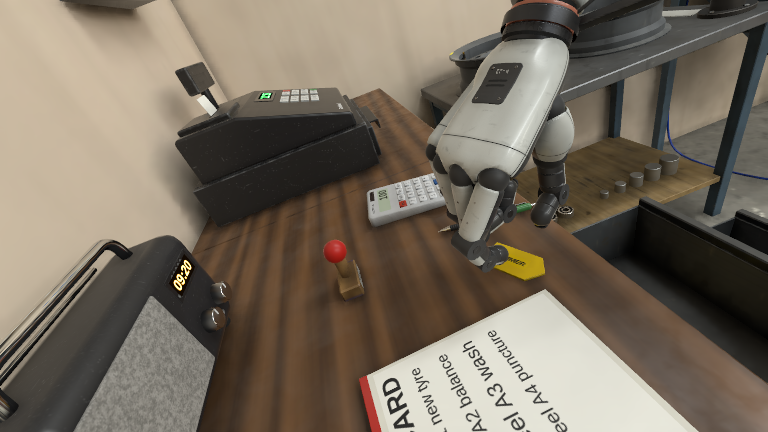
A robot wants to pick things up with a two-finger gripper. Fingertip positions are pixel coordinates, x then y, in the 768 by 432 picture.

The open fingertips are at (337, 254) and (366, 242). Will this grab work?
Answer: No

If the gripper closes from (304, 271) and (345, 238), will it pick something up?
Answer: No

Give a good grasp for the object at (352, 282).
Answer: [[322, 268], [358, 254]]

